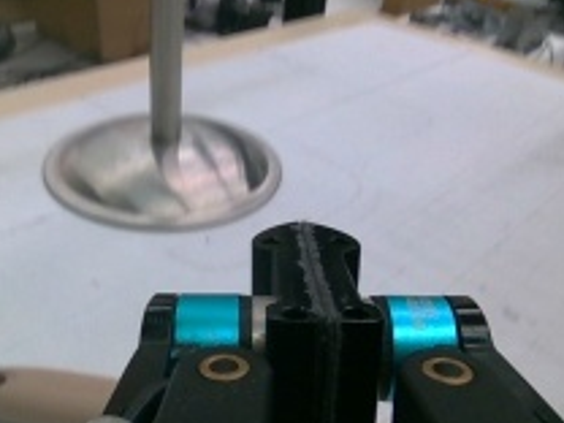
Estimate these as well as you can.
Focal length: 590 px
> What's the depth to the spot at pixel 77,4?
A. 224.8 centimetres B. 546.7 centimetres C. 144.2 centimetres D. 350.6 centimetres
A. 224.8 centimetres
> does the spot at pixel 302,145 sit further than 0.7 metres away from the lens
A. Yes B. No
B. No
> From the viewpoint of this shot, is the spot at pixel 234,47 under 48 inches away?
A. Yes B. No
A. Yes
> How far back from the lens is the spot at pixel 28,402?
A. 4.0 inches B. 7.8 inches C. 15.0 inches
B. 7.8 inches
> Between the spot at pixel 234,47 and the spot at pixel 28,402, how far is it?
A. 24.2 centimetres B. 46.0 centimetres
B. 46.0 centimetres
